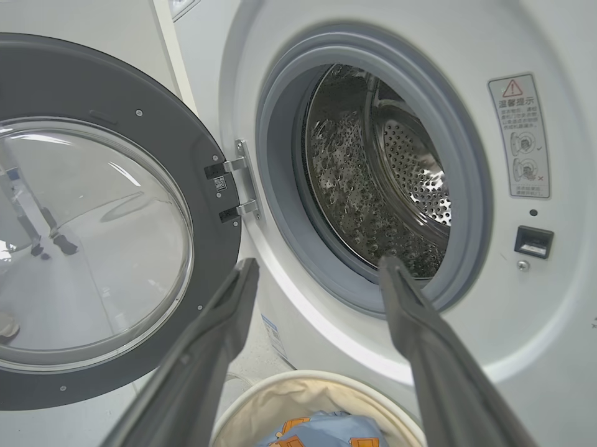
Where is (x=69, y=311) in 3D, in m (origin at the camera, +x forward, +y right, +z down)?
(0.417, -0.302, 0.117)

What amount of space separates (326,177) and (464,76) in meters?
0.340

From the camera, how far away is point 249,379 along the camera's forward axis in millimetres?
699

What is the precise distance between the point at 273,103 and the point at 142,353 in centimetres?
41.2

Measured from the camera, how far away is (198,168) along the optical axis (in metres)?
0.443

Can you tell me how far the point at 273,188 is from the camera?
1.535 feet

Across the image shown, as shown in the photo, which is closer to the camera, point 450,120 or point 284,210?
point 450,120

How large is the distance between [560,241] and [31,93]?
50.7cm

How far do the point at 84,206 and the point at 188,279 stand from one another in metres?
0.170

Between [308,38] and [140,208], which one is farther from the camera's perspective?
[140,208]

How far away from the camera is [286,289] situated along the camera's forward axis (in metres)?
0.534

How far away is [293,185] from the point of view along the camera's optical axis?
49.1cm

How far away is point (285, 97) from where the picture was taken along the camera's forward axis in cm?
38.5

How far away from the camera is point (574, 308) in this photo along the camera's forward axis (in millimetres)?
191

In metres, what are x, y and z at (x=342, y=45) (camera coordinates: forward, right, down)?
(0.276, 0.041, -0.164)

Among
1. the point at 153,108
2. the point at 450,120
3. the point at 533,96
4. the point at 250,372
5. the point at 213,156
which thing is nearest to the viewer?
the point at 533,96

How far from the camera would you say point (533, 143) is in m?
0.189

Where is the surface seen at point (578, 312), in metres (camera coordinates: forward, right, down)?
(0.188, 0.187, 0.060)

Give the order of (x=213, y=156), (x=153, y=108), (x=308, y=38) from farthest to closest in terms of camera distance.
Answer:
(x=213, y=156) → (x=153, y=108) → (x=308, y=38)

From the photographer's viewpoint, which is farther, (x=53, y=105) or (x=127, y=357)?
(x=127, y=357)

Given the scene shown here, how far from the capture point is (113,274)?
43.1 cm

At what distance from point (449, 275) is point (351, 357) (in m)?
0.227

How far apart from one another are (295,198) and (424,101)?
28.8 centimetres
